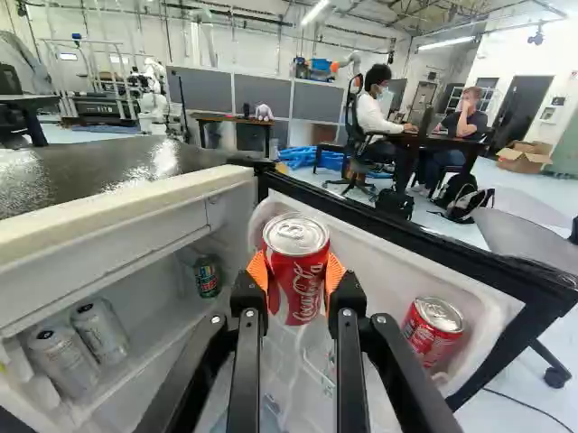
1. From the camera's point of view, which is nearer: the red soda can at <296, 270> or the open fridge door at <406, 235>?
The red soda can
2. From the camera's point of view, which is nearer: point <247, 96> or the dark green can at <207, 275>?
The dark green can at <207, 275>
3. From the camera's point of view, which is nearer: point <457, 182> or point <283, 129>?
Point <457, 182>
4. From the camera's point of view, which is nearer: point <335, 114> or point <178, 101>?
Point <178, 101>
5. From the camera's point of view, which is nearer: point <374, 118> or point <371, 283>?
Point <371, 283>
6. For the log: distance between the dark green can at <207, 275> and the red soda can at <296, 270>? (Unit: feet)
Roughly 1.6ft
7. What distance separates point <371, 283> from point <178, 101>? (Unit: feet)
Roughly 11.9ft
